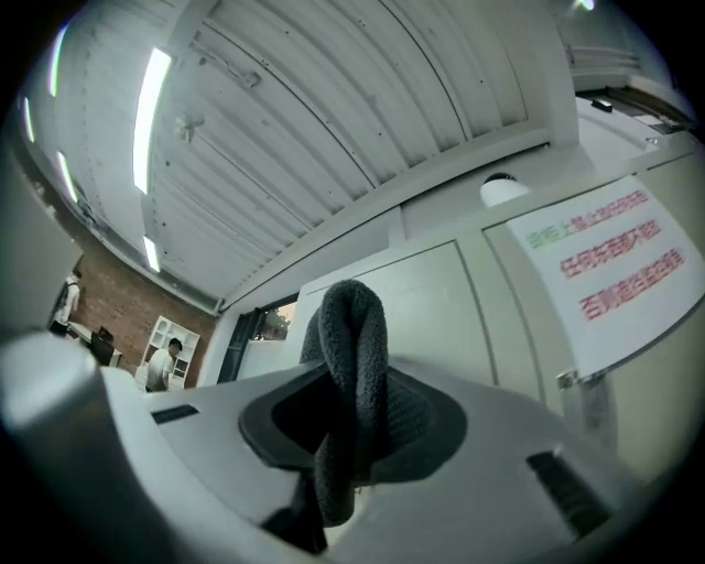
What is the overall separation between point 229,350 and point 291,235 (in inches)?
111.83

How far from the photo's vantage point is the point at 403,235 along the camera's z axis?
88.9 centimetres

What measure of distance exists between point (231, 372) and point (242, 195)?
2.708 meters

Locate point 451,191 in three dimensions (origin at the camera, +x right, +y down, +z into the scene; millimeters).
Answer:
(586, -520, 860)

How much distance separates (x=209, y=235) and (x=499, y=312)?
261.8cm

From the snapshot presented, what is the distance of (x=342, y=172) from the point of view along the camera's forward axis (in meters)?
1.112

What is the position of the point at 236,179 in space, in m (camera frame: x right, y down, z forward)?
(-1.022, -0.851, 1.143)

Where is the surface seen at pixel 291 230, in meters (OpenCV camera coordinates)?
(-0.642, -0.473, 1.609)

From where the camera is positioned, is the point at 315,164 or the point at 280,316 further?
the point at 280,316

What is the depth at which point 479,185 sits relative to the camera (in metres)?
0.735

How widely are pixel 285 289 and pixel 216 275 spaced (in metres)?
1.778

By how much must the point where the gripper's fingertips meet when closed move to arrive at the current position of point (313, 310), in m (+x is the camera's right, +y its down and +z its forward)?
(-0.062, 0.003, 0.166)

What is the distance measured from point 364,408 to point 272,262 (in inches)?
86.22

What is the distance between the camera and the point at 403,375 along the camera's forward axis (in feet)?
0.265

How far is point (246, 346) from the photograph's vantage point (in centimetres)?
239.3

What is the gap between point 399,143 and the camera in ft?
2.965

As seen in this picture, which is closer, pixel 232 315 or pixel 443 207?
pixel 443 207

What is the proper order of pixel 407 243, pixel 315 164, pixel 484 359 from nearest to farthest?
1. pixel 484 359
2. pixel 407 243
3. pixel 315 164

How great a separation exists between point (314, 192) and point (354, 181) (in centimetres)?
34.4

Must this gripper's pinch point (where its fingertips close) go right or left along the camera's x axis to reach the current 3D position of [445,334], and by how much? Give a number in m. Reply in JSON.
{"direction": "right", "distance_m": 0.085}

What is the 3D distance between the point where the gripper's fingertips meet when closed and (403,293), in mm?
101

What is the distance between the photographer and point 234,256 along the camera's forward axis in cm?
205.9

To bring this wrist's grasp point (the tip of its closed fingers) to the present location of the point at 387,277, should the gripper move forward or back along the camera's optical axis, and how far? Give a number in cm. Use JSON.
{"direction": "forward", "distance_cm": 9.9}

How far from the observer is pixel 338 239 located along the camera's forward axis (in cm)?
133.7

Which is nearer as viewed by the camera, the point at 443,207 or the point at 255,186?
the point at 443,207

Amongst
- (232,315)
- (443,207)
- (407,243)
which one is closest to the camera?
(407,243)

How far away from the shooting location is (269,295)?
7.541 ft
